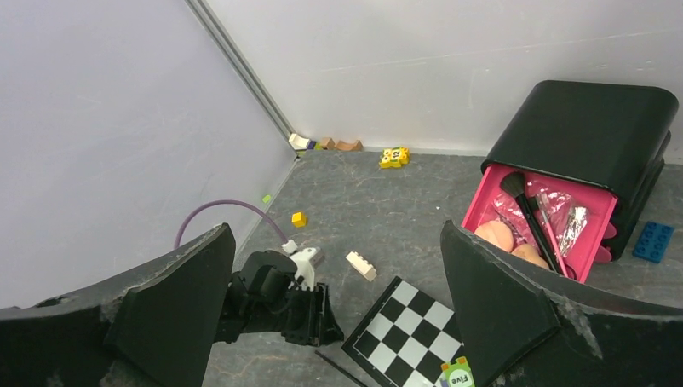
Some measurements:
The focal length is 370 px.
Which has the larger distance to the camera, pixel (279, 34) or pixel (99, 377)? Answer: pixel (279, 34)
Depth estimate for pixel (195, 135), please. Answer: ~0.899 m
Is pixel (156, 34) less than 0.5 m from the camera? Answer: no
what is distance between pixel (516, 291) and pixel (195, 135) Answer: ~0.921 m
Seen from the camera, which is farther off, pixel (516, 291) or pixel (242, 11)? Answer: pixel (242, 11)
Pixel (507, 14) is how far from the camera? Answer: ~0.578 m
